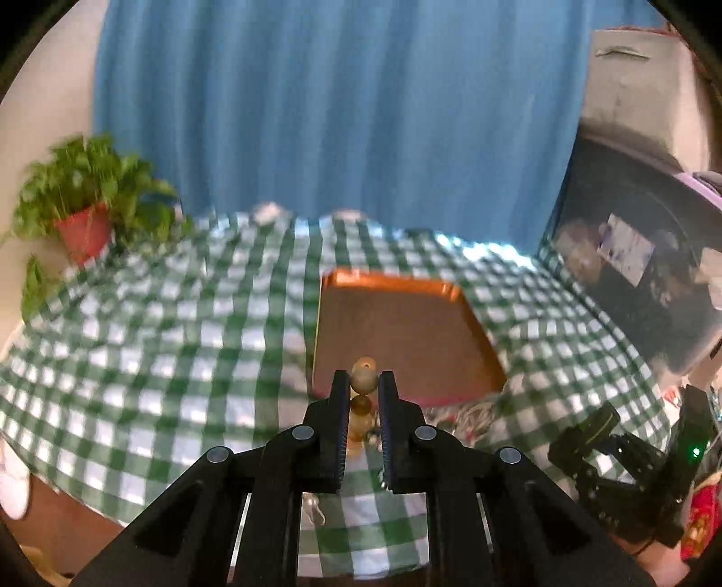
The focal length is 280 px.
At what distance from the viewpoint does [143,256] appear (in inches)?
17.36

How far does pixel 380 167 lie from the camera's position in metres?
0.572

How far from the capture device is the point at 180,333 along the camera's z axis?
1.064 ft

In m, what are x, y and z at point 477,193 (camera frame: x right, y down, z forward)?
(0.271, -0.263, 0.576)

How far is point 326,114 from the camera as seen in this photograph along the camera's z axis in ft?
1.547

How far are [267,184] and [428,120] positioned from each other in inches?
15.47

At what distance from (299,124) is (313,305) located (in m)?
0.396

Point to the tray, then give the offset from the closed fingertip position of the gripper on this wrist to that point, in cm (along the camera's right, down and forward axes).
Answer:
[402,330], offset (5.9, 0.1, 27.7)

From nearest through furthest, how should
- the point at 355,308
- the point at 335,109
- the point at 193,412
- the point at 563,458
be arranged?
the point at 563,458 → the point at 193,412 → the point at 355,308 → the point at 335,109

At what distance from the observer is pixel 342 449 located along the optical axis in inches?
2.83

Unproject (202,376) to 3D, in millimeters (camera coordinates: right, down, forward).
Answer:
(-192, 86, 288)

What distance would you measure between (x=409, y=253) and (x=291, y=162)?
0.335m

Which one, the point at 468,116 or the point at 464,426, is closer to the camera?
the point at 464,426

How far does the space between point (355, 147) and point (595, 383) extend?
0.693m

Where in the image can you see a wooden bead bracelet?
(363, 378)

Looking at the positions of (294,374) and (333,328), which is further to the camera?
(333,328)

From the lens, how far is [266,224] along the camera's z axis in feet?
1.859

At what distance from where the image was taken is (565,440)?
179 millimetres

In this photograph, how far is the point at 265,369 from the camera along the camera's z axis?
1.022ft
